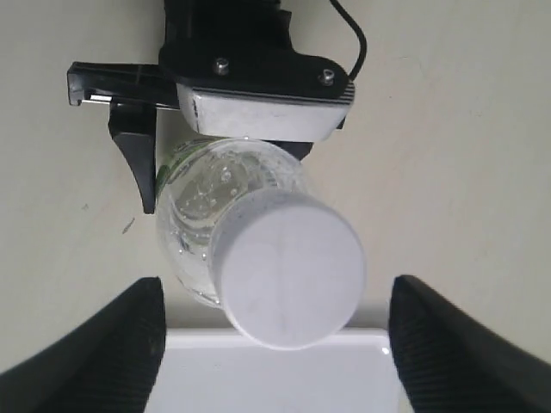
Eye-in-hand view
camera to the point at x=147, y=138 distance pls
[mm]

246

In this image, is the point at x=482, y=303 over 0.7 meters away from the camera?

no

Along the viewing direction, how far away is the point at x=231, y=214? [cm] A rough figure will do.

12

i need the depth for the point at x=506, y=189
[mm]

431

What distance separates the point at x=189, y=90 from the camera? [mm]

171

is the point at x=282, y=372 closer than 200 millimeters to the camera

no

